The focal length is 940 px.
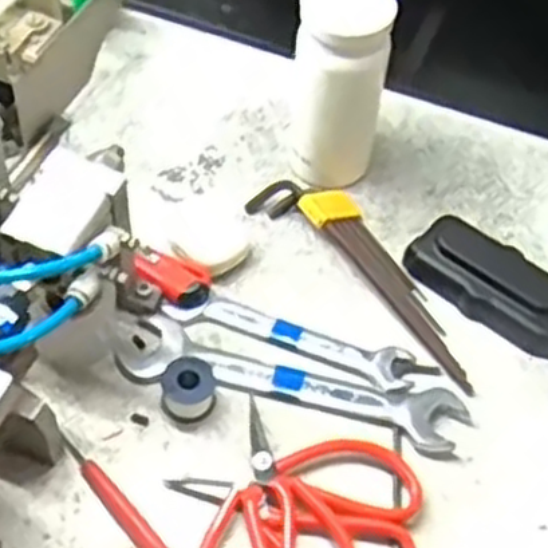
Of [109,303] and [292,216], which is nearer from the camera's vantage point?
[109,303]

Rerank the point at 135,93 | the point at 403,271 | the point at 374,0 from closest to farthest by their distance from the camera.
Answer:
the point at 374,0, the point at 403,271, the point at 135,93

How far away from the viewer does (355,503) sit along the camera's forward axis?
1.614 feet

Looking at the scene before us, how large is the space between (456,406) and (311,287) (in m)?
0.115

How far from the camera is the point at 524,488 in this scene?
1.682ft

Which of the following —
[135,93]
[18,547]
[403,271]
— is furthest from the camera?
[135,93]

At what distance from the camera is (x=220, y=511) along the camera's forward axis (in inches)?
19.33

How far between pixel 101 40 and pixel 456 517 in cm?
41.4

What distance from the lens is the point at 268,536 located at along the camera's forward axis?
0.485 metres

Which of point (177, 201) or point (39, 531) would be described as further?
point (177, 201)

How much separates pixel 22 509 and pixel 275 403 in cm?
14.4

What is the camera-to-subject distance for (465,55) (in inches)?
56.85

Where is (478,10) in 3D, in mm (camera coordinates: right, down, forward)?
(290, -374, 1306)

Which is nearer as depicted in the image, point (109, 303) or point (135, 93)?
point (109, 303)

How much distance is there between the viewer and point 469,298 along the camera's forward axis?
0.570 metres

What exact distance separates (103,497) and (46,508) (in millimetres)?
30

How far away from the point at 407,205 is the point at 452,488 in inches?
7.74

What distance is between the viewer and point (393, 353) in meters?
0.554

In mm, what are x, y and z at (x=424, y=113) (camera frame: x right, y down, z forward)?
(107, -115, 664)

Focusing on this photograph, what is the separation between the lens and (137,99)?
0.662m

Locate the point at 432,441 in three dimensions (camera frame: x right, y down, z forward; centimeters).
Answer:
(8.7, 9.2, 52.2)

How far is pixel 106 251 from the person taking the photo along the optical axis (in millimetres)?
468

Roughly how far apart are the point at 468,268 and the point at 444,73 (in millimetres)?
973
